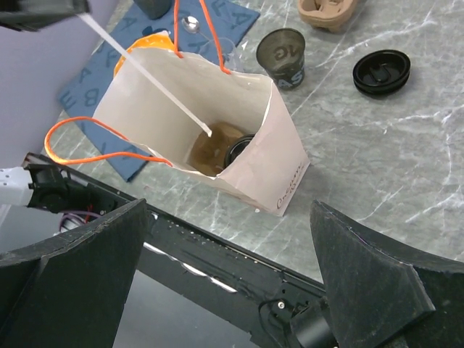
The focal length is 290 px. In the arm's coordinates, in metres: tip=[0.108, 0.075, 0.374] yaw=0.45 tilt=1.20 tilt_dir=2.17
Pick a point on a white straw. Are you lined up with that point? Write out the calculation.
White straw: at (88, 18)
Spot straight below the gripper: (316, 243)
Gap right in the picture ~ -0.174 m
Gap up in the picture ~ 0.216 m
Picture right, in the arm's axes = (cos(yaw), sin(yaw)) = (cos(0.45), sin(0.45)) = (0.900, 0.435)
Picture up, in the arm's axes = (-sin(yaw), cos(yaw)) = (-0.435, 0.900)
Move = gap right * picture right + gap up * picture up = -0.174 * (0.900, 0.435) + 0.216 * (-0.435, 0.900) = (-0.251, 0.119) m
New position = tip + move = (0.108, 0.075) + (-0.251, 0.119) = (-0.143, 0.194) m
Length of the move = sqrt((-0.251)**2 + 0.119**2) = 0.278 m
Lined up (within 0.02 m)? 0.278 >= 0.02, so no
